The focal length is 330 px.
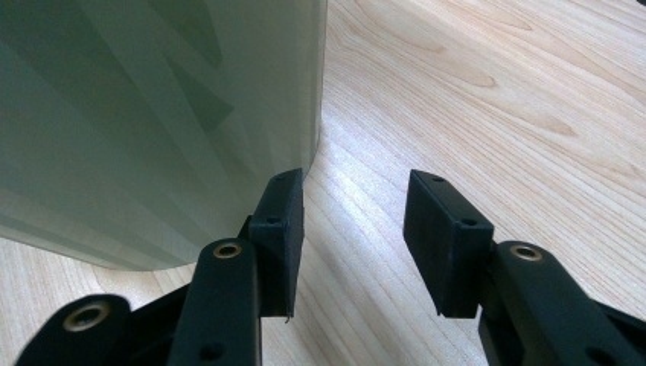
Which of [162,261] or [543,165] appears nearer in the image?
[162,261]

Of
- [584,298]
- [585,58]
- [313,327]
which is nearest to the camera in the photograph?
[584,298]

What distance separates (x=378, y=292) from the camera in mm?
141

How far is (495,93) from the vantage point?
19.7 cm

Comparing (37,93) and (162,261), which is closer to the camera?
(37,93)

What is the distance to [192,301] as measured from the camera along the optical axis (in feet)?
0.182

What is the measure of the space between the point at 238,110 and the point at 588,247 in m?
0.160

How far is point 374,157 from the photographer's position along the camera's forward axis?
6.99 inches

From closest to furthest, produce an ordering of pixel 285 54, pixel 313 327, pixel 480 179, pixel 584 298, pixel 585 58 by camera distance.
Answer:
pixel 584 298, pixel 285 54, pixel 313 327, pixel 480 179, pixel 585 58

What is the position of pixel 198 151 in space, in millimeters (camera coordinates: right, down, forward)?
(-37, -9, 100)

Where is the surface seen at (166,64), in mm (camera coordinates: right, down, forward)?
(-35, -26, 73)

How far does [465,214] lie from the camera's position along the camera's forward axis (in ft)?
0.248

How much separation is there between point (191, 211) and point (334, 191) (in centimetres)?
7.2

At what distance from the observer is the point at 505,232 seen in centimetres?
15.2

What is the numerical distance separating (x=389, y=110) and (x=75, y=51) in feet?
0.524

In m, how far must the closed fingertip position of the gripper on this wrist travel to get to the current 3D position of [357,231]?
0.047

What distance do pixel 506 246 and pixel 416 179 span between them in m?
0.031

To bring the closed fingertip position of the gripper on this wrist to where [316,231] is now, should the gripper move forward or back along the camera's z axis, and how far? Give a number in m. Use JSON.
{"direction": "forward", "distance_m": 0.045}

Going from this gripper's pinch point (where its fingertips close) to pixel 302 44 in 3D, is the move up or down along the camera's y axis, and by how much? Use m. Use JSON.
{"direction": "up", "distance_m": 0.050}

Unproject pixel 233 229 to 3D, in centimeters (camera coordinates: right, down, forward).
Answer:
(-3.8, 2.0, 14.2)

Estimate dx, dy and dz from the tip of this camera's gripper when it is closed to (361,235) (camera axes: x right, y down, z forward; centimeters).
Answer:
(1.0, 1.8, 4.3)

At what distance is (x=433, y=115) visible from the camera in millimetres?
191

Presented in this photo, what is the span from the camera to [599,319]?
0.051 metres

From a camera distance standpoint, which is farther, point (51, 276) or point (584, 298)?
point (51, 276)

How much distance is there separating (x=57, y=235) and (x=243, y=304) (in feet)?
0.279

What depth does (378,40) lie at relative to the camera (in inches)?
8.96

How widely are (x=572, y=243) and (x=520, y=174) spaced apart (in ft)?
0.127
